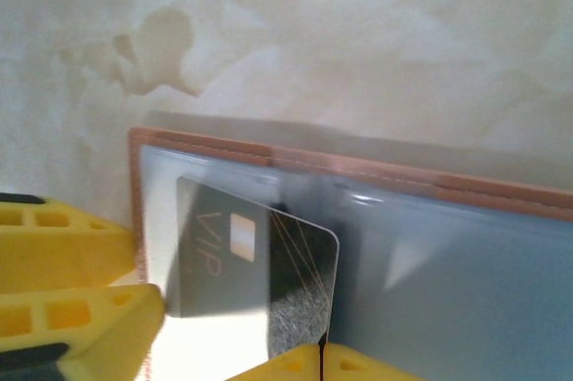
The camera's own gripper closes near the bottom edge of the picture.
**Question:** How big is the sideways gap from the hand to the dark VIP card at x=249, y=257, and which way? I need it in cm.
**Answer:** left: 1.8 cm

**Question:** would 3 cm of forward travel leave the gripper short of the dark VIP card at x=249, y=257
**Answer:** no

